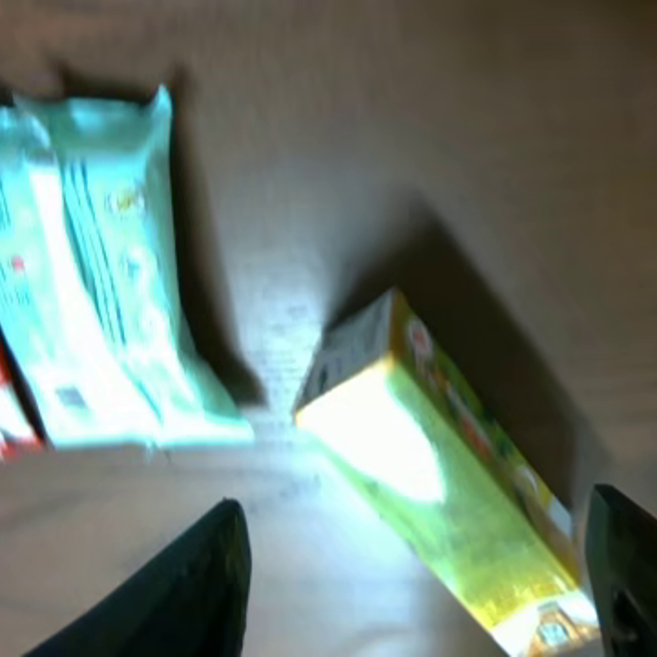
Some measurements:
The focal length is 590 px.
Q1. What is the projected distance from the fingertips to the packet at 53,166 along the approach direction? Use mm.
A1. 109 millimeters.

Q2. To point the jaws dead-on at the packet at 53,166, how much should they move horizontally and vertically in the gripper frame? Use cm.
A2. 10.6 centimeters to the left / 4.1 centimeters up.

